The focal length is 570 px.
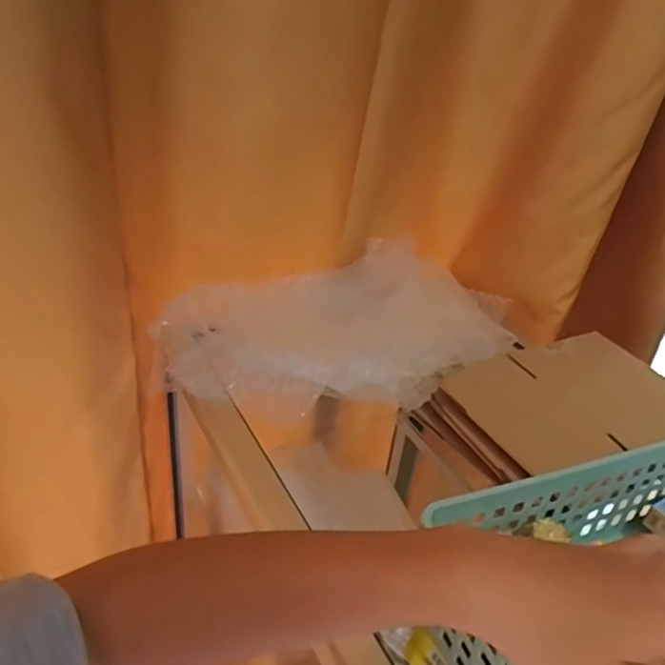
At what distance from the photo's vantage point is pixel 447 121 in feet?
2.024

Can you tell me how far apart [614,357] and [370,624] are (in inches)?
15.47

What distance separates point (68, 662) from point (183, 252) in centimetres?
41.1

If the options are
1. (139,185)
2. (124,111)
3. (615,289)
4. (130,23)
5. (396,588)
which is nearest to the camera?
(396,588)

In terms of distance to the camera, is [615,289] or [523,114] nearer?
[523,114]

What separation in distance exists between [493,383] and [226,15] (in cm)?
36.8

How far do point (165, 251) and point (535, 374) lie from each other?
374mm

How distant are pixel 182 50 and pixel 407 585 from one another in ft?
1.285

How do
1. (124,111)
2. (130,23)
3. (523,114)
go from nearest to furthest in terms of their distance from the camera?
(130,23) → (124,111) → (523,114)

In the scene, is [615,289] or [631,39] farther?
[615,289]

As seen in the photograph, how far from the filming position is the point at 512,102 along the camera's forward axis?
62.9cm

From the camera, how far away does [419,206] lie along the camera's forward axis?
2.243 feet

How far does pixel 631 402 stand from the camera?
484 millimetres

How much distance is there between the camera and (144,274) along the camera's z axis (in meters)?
0.573

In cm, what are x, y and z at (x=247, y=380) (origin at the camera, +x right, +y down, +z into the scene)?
(-7.9, 4.5, 53.2)

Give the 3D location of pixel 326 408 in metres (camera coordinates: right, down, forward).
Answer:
(-0.009, 0.107, 0.813)

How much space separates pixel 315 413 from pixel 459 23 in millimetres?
506

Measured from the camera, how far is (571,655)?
21.7 cm

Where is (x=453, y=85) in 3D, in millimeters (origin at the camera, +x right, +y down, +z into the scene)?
(124, -255, 591)

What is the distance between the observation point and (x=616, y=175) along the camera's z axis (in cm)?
59.7

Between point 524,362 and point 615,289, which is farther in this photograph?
point 615,289

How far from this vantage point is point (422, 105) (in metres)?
0.588

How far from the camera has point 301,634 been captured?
0.869 feet
